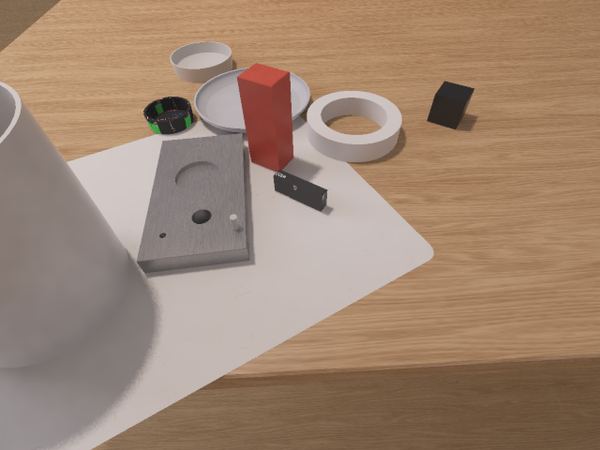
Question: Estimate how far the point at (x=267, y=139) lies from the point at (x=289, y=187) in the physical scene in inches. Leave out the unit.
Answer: 2.1

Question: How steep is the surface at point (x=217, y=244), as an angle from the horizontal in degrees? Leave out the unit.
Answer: 0

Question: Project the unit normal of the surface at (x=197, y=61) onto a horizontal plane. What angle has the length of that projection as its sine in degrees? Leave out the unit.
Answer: 0

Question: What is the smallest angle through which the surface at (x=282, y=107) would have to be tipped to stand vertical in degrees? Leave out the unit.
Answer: 0

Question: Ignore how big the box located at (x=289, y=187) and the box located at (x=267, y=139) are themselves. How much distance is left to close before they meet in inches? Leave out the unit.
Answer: 0.7

